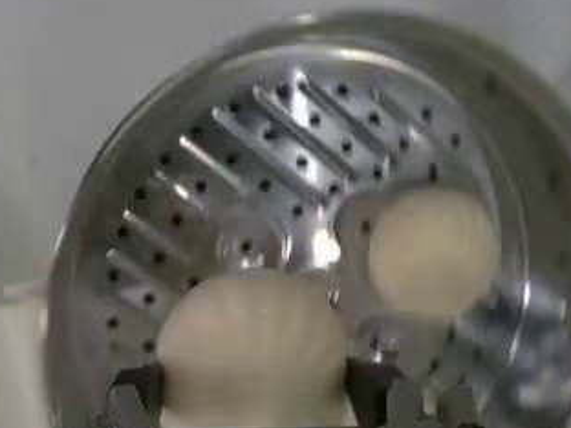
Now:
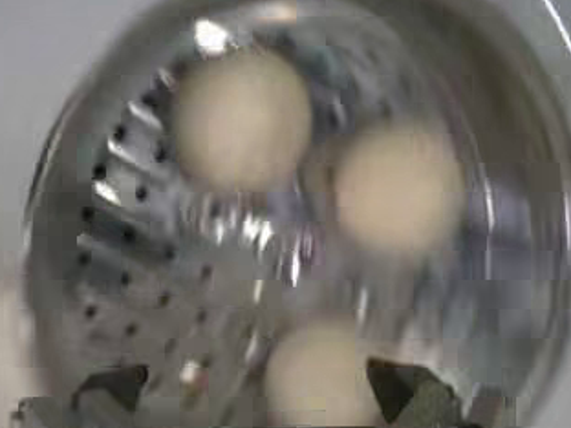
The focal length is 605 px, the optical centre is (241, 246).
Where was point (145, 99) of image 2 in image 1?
[195, 131]
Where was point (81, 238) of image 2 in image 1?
[111, 254]
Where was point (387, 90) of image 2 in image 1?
[437, 152]
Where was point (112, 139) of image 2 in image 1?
[157, 164]
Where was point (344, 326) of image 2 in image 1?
hidden
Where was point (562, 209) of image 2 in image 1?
out of view
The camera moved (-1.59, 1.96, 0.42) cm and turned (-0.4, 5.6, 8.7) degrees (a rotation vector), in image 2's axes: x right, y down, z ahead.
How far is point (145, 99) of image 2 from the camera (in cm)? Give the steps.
Same point in image 1: (195, 131)
Lens distortion: small
Corrected for the turn = (195, 131) rotated by (0.4, -5.6, -8.7) degrees = (117, 138)
Disparity in y = 138 - 99 = 39 px
Pixels from centre = 138 - 246 = -108 px
Depth = (focal length × move down - pixels from centre × move ahead) / disparity = (605 × 1.96 - (-108) × 0.42) / 39 = (1185.8 - (-45.36)) / 39 = 1231.16 / 39 = 31.6 cm
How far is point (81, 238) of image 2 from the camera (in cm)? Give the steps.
Same point in image 1: (111, 254)
Lens distortion: small
Corrected for the turn = (111, 254) rotated by (0.4, -5.6, -8.7) degrees = (50, 275)
Disparity in y = 275 - 238 = 37 px
Pixels from centre = 275 - 246 = 29 px
Depth = (focal length × move down - pixels from centre × move ahead) / disparity = (605 × 1.96 - 29 × 0.42) / 37 = (1185.8 - 12.18) / 37 = 1173.62 / 37 = 31.7 cm
